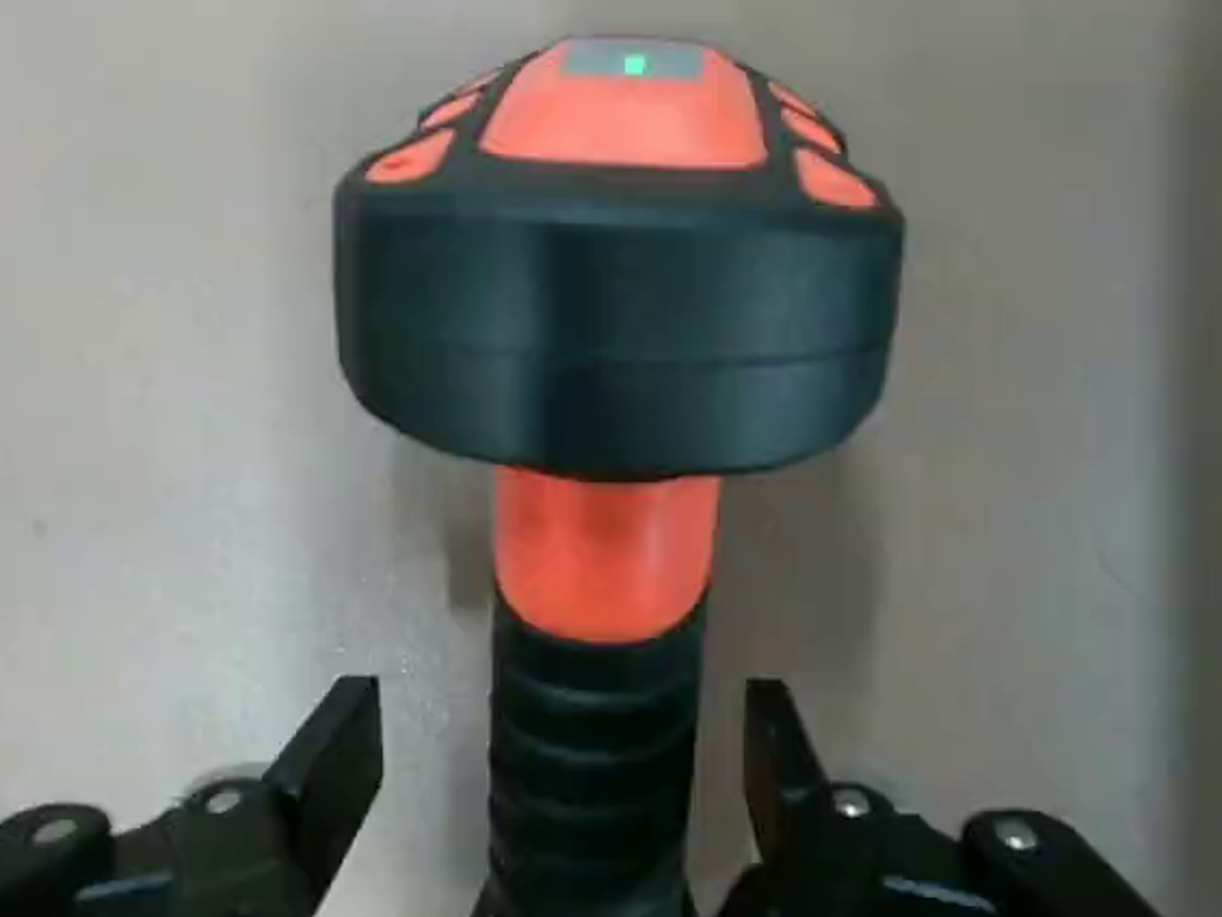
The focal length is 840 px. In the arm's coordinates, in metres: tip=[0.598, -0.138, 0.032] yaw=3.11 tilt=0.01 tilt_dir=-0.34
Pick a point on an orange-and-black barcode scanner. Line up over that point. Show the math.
Orange-and-black barcode scanner: pixel (621, 280)
Spot straight below the gripper: (567, 714)
Error right in the picture ≈ 0.012 m
Error up in the picture ≈ 0.075 m
Picture right, in the arm's axes = (cos(yaw), sin(yaw)) = (cos(3.11), sin(3.11)) = (-1.000, 0.032)
Picture up, in the arm's axes = (-sin(yaw), cos(yaw)) = (-0.032, -1.000)
Move = error right × picture right + error up × picture up = 0.012 × (-1.000, 0.032) + 0.075 × (-0.032, -1.000) = (-0.014, -0.075) m
Target = tip + move = (0.598, -0.138) + (-0.014, -0.075) = (0.584, -0.213) m
Length of the move = √((-0.014)² + (-0.075)²) = 0.076 m
Lined up before moving (within 0.02 m)? 0.076 ≥ 0.02, so no
